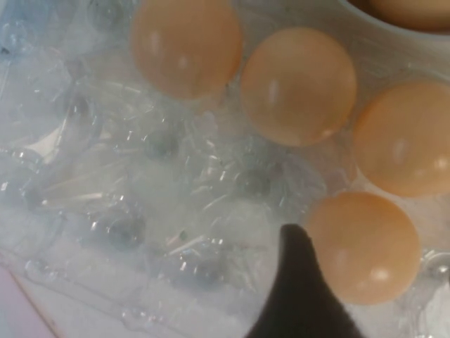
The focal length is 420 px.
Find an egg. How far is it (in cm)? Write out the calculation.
Pixel: (366, 243)
Endpoints: (347, 192), (386, 300)
Size in the image = sqrt((386 - 347)^2 + (300 - 192)^2) = 115 px
True size: about 4.1 cm
Distance = focal length * true size / size in the image = 420 * 4.1 / 115 = 15.0 cm
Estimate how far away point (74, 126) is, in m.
0.21
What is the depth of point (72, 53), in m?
0.21
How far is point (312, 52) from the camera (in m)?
0.15
